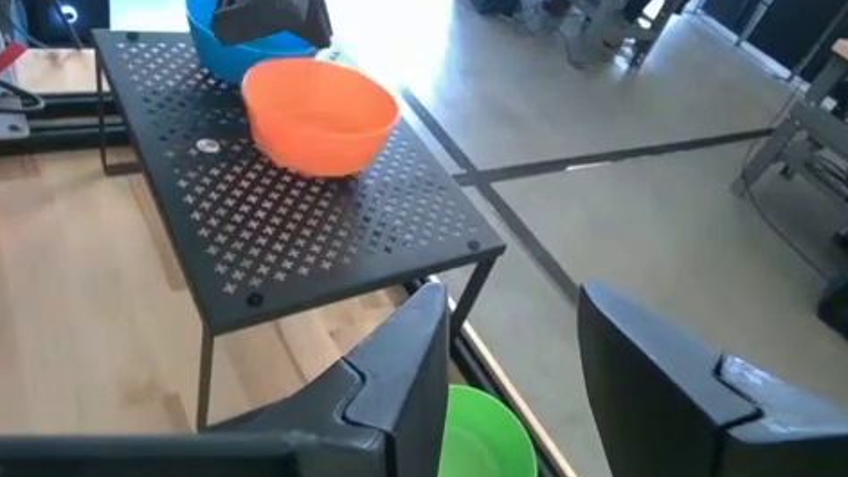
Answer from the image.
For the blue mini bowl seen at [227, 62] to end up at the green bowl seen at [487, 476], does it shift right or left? Right
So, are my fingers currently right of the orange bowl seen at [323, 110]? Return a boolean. True
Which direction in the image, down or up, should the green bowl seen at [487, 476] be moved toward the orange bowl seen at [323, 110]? Up
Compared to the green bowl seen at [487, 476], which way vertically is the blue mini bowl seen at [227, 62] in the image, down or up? Up
